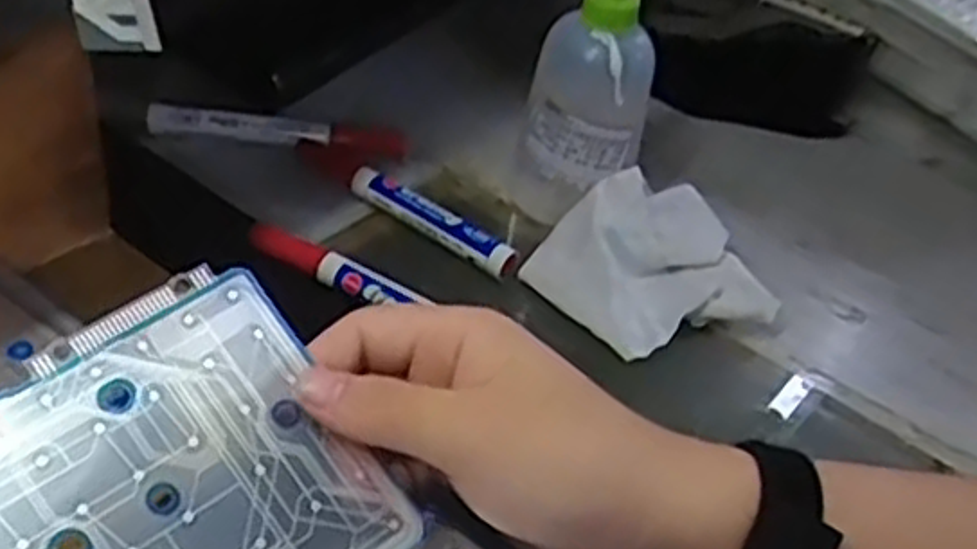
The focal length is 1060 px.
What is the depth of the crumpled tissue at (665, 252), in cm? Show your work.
Edge pixels: (599, 180), (769, 322)
True span ≈ 10.9 cm
Apparent span = √((769 − 599)² + (322 − 180)²) = 222 px
Distance = focal length × true span / apparent span = 1060 × 10.9 / 222 = 52.0 cm
